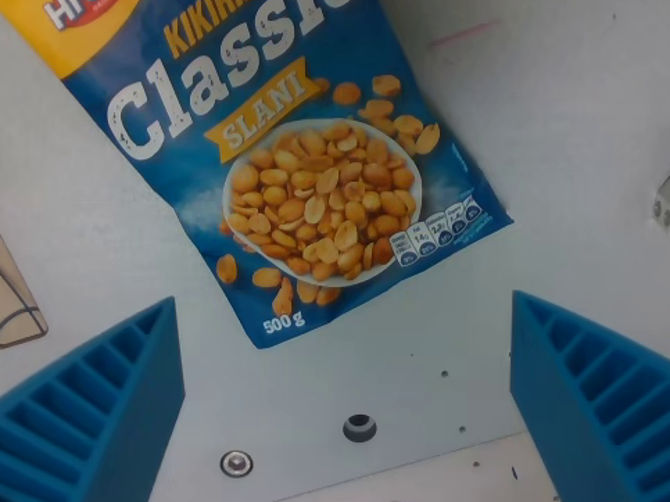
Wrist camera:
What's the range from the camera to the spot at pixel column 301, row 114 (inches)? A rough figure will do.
Its depth is about 14 in.
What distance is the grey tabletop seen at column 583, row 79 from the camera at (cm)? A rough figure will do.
Close to 39 cm.
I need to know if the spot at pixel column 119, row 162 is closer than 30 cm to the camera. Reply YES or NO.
NO
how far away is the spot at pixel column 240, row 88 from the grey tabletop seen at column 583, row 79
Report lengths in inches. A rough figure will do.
They're about 6 in apart.
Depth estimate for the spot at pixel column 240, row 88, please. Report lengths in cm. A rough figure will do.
Around 35 cm.
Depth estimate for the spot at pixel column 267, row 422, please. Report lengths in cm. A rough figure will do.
Around 46 cm.
